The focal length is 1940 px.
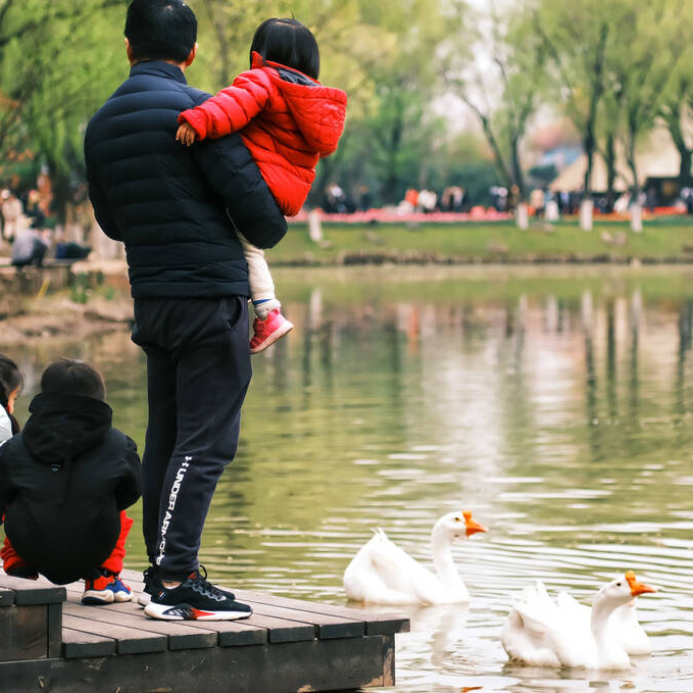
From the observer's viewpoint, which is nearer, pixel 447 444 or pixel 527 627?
pixel 527 627

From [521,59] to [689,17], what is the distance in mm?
7260

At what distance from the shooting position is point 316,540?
38.6 feet

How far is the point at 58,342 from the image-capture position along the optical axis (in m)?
30.2

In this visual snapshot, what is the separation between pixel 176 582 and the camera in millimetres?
6826

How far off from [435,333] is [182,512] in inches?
1018

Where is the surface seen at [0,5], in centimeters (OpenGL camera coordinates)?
(-610, 601, -3397)

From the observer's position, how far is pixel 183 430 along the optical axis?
6803 mm

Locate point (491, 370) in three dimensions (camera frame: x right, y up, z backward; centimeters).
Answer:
(186, -31, -2491)

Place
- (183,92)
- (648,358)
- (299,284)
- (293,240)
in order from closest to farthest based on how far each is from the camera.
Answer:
(183,92)
(648,358)
(299,284)
(293,240)

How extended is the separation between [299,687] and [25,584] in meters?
1.07

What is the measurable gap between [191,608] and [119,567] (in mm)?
506

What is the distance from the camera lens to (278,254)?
65.3m

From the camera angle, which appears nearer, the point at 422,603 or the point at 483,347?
the point at 422,603

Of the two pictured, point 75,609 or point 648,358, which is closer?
point 75,609

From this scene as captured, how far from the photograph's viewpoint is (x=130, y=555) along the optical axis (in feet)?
35.9

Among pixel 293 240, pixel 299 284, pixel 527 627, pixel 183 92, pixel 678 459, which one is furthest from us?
pixel 293 240

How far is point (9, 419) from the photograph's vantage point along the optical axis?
756 centimetres

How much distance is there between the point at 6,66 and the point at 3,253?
18.3 metres

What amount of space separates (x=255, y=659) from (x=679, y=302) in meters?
37.2

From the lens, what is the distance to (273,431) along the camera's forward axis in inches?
707

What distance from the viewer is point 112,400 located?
802 inches

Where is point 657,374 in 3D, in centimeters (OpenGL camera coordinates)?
(389, -35, -2435)
